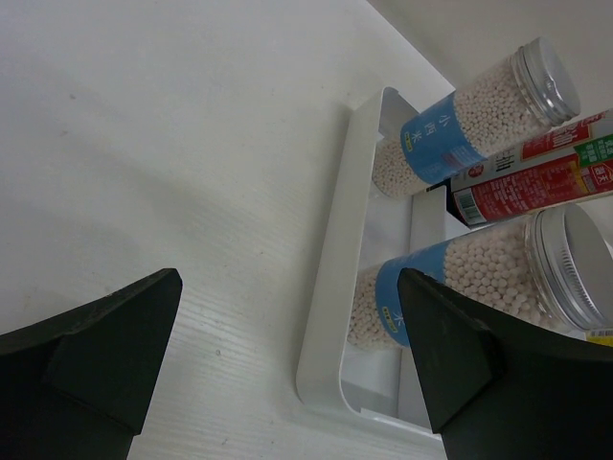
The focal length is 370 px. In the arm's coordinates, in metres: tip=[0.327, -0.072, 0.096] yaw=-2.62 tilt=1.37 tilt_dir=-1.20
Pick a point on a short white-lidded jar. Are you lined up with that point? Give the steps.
Short white-lidded jar: at (539, 267)
Where the gripper would land if it went straight down: (203, 315)
Offset right in the picture: about 0.093 m
Offset up in the picture: about 0.007 m
Picture right, in the arm's axes = (cos(yaw), sin(yaw)) = (cos(-2.62), sin(-2.62)) = (-0.867, -0.498)
Picture up, in the arm's axes = (-sin(yaw), cos(yaw)) = (0.498, -0.867)
Move = offset right * picture right + offset up * picture up = 0.093 * (-0.867, -0.498) + 0.007 * (0.498, -0.867) = (-0.077, -0.052) m
Target = tip + move = (0.327, -0.072) + (-0.077, -0.052) = (0.250, -0.124) m
Length of the move = sqrt((-0.077)^2 + (-0.052)^2) = 0.093 m
Lined up (within 0.02 m)? 0.093 >= 0.02, so no
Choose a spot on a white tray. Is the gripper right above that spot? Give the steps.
White tray: at (369, 390)
Where the gripper would land if it went straight down: (203, 315)
Offset right in the picture: about 0.125 m
Offset up in the picture: about -0.036 m
Picture right, in the arm's axes = (cos(yaw), sin(yaw)) = (cos(-2.62), sin(-2.62)) = (-0.867, -0.498)
Picture up, in the arm's axes = (-sin(yaw), cos(yaw)) = (0.498, -0.867)
Move = offset right * picture right + offset up * picture up = 0.125 * (-0.867, -0.498) + (-0.036) * (0.498, -0.867) = (-0.126, -0.031) m
Target = tip + move = (0.327, -0.072) + (-0.126, -0.031) = (0.201, -0.103) m
Length of the move = sqrt((-0.126)^2 + (-0.031)^2) = 0.130 m
Lined up (within 0.02 m)? 0.130 >= 0.02, so no
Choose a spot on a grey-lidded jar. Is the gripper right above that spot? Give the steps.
Grey-lidded jar: at (522, 98)
Where the gripper would land if it went straight down: (203, 315)
Offset right in the picture: about 0.142 m
Offset up in the picture: about 0.133 m
Picture right, in the arm's axes = (cos(yaw), sin(yaw)) = (cos(-2.62), sin(-2.62)) = (-0.867, -0.498)
Picture up, in the arm's axes = (-sin(yaw), cos(yaw)) = (0.498, -0.867)
Move = offset right * picture right + offset up * picture up = 0.142 * (-0.867, -0.498) + 0.133 * (0.498, -0.867) = (-0.057, -0.186) m
Target = tip + move = (0.327, -0.072) + (-0.057, -0.186) = (0.270, -0.258) m
Length of the move = sqrt((-0.057)^2 + (-0.186)^2) = 0.195 m
Lined up (within 0.02 m)? 0.195 >= 0.02, so no
